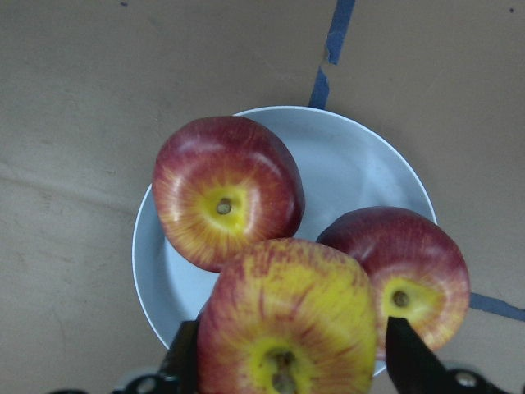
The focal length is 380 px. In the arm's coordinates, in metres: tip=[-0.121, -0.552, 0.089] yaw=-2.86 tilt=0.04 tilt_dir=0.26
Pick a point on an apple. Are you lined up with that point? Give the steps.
Apple: at (287, 320)
Going straight down, the gripper lands at: (293, 337)
Gap right in the image ~ -0.003 m
Gap up in the image ~ 0.024 m
Image right, in the arm's axes = (cos(yaw), sin(yaw)) = (cos(-2.86), sin(-2.86)) = (-0.961, -0.278)
Image up, in the arm's axes = (-sin(yaw), cos(yaw)) = (0.278, -0.961)
Move = gap right * image right + gap up * image up = -0.003 * (-0.961, -0.278) + 0.024 * (0.278, -0.961) = (0.010, -0.022) m
Target = tip + move = (-0.121, -0.552) + (0.010, -0.022) = (-0.111, -0.574) m
Distance to move = sqrt(0.010**2 + (-0.022)**2) = 0.024 m
Lined up (within 0.02 m)? 0.024 >= 0.02, so no
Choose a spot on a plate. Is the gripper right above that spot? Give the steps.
Plate: at (353, 156)
Going straight down, the gripper lands at: (293, 337)
Gap right in the image ~ 0.039 m
Gap up in the image ~ 0.076 m
Image right, in the arm's axes = (cos(yaw), sin(yaw)) = (cos(-2.86), sin(-2.86)) = (-0.961, -0.278)
Image up, in the arm's axes = (-sin(yaw), cos(yaw)) = (0.278, -0.961)
Move = gap right * image right + gap up * image up = 0.039 * (-0.961, -0.278) + 0.076 * (0.278, -0.961) = (-0.016, -0.084) m
Target = tip + move = (-0.121, -0.552) + (-0.016, -0.084) = (-0.137, -0.636) m
Distance to move = sqrt((-0.016)**2 + (-0.084)**2) = 0.086 m
Lined up (within 0.02 m)? 0.086 >= 0.02, so no
